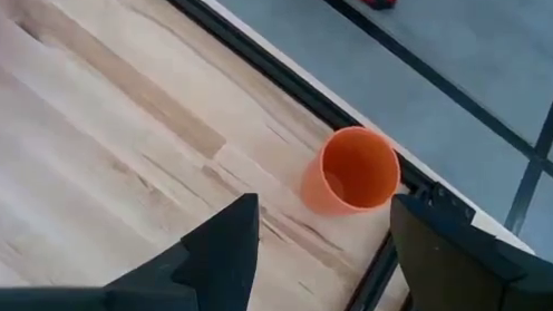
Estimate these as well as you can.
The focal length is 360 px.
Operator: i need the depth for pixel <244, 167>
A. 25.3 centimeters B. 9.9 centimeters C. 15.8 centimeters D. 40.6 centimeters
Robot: D
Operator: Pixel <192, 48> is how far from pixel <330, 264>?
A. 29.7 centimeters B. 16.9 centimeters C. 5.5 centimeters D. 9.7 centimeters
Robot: A
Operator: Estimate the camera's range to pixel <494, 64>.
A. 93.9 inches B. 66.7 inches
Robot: B
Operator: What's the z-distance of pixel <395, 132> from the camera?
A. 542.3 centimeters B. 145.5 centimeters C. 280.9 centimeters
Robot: B
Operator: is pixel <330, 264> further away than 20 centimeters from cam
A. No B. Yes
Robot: B
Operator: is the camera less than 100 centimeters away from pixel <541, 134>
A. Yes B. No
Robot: B
